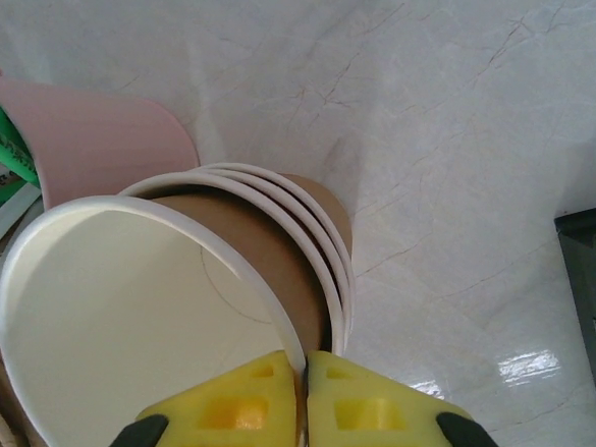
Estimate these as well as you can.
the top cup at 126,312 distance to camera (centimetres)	14.1
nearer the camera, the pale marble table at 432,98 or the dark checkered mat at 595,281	dark checkered mat
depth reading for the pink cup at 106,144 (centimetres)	16.1
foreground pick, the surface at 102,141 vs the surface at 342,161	surface at 102,141
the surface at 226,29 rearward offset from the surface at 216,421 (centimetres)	14.8
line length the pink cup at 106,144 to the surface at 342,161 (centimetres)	11.8
